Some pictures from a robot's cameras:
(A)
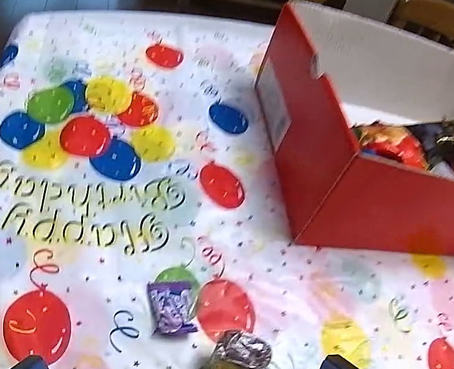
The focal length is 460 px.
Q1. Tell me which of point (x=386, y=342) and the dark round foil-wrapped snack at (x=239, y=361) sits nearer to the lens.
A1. dark round foil-wrapped snack at (x=239, y=361)

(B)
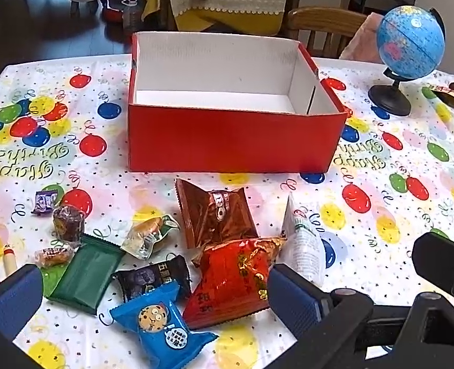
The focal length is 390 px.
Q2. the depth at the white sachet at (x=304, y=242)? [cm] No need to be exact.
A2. 39

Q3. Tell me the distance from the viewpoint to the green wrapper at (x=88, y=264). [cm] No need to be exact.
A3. 38

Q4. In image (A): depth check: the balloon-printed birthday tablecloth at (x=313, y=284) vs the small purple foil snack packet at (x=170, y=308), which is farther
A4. balloon-printed birthday tablecloth

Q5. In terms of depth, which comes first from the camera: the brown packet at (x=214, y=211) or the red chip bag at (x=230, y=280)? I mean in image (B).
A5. red chip bag

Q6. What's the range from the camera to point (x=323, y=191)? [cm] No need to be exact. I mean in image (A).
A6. 32

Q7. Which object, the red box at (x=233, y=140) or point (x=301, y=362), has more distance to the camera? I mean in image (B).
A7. red box at (x=233, y=140)

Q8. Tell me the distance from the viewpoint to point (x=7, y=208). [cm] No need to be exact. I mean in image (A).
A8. 31

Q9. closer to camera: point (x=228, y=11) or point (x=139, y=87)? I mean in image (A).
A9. point (x=139, y=87)

